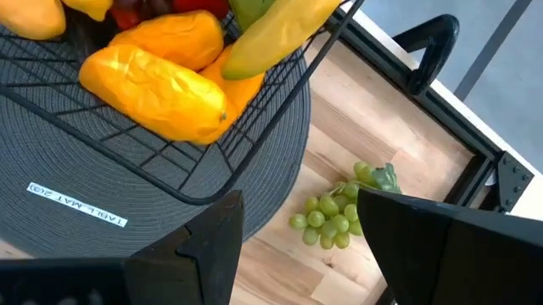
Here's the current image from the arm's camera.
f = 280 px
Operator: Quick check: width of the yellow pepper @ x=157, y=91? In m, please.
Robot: approx. 0.050m
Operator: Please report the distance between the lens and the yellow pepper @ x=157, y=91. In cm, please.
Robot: approx. 20.0cm
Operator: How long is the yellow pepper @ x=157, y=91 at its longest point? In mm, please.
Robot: approx. 107mm
